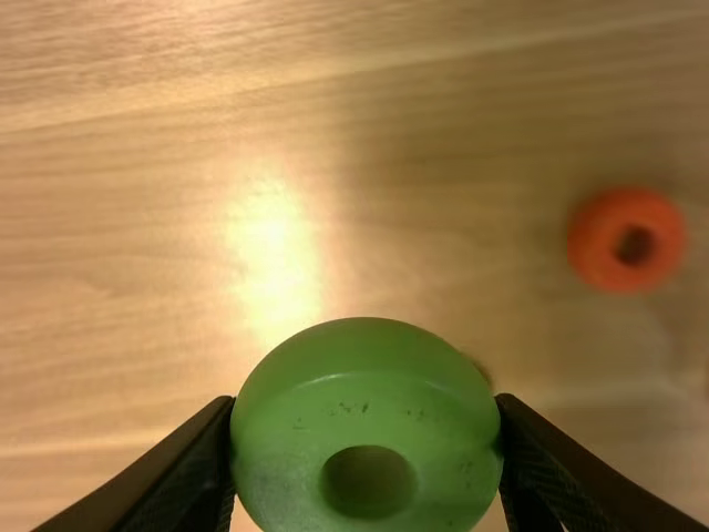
depth of point [205, 382] ... 215 mm
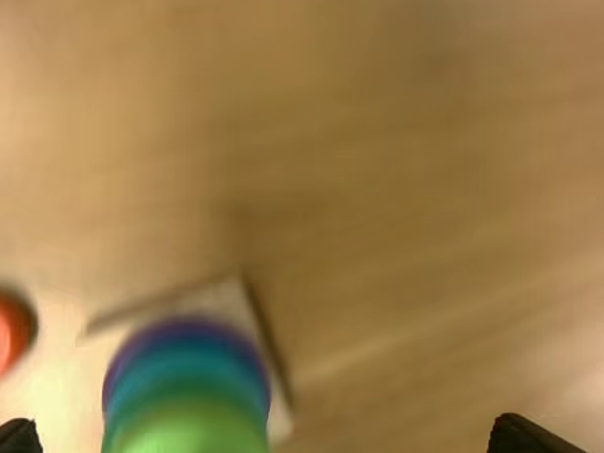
depth of point [261, 257] ... 272 mm
